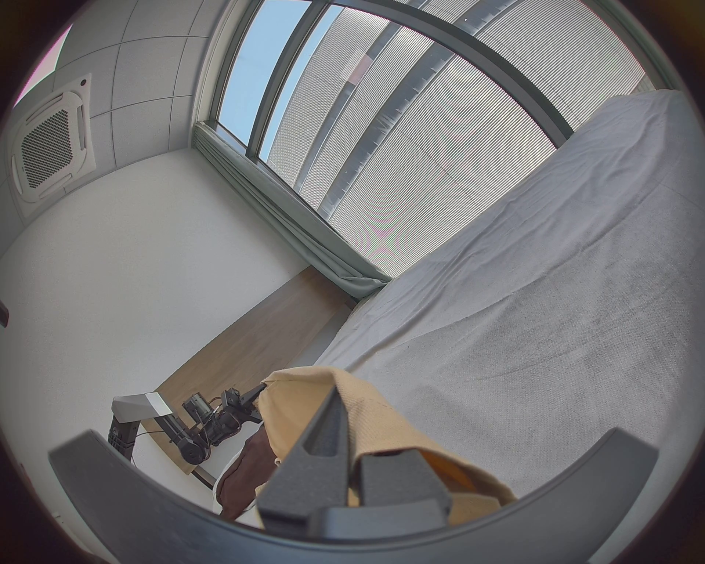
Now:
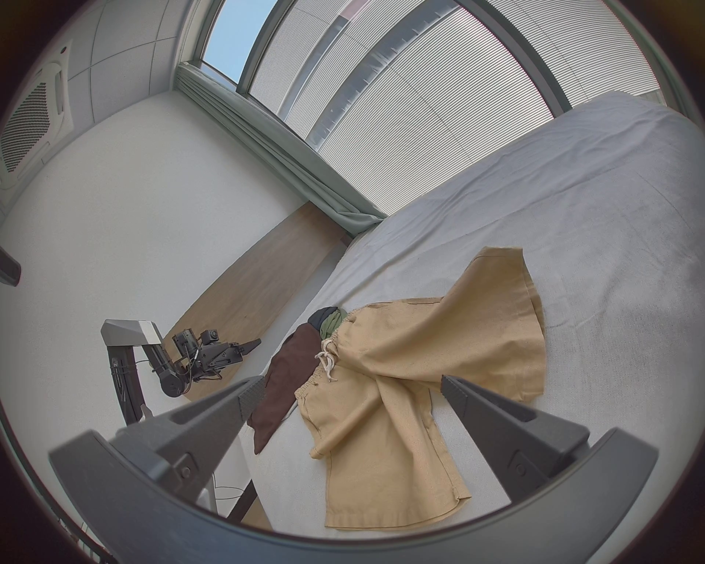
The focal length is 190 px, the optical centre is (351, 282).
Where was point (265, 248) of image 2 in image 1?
[263, 313]
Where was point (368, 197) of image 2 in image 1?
[371, 260]
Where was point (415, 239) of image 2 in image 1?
[410, 317]
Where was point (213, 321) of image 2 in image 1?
[201, 386]
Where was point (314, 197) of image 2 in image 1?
[316, 261]
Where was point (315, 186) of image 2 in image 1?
[317, 250]
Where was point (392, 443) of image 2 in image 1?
out of view
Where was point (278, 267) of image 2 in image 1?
[274, 334]
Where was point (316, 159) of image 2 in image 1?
[318, 224]
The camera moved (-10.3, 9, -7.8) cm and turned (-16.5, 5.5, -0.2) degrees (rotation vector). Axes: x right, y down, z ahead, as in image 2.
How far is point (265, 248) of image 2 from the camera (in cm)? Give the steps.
Same point in image 1: (263, 313)
Lens distortion: small
Without the rotation = (263, 313) rotated by (16.5, -5.5, 0.2) degrees = (240, 258)
Parallax in x = 240 − 265 = -25 px
Pixels from centre = 240 − 351 = -111 px
Depth = (focal length × move right − pixels from centre × move ahead) ÷ parallax = (190 × (-10.3) − (-111) × (-7.8)) ÷ (-25) = (-1957 − 865.8) ÷ (-25) = -2822.8 ÷ (-25) = 112.9 cm
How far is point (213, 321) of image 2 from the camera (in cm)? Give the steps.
Same point in image 1: (201, 386)
Lens distortion: too large to triangulate
Depth ≈ 83.1 cm
